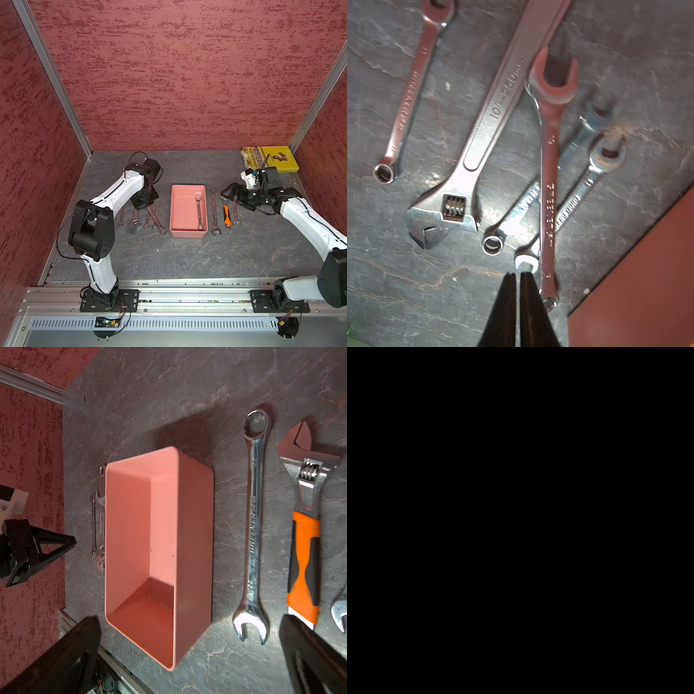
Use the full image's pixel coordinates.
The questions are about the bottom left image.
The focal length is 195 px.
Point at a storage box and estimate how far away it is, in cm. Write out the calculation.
Location: (131, 527)
Edge pixels: (104, 558), (212, 559)
Size in the image = sqrt((212 - 104)^2 + (559 - 558)^2) = 108 px
Real size ≈ 17.1 cm
Depth = focal length * real size / size in the image = 195 * 17.1 / 108 = 30.9 cm
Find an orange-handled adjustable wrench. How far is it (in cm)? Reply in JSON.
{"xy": [302, 539], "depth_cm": 19.6}
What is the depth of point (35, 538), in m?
0.311
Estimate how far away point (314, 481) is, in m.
0.193
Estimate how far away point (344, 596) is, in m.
0.183
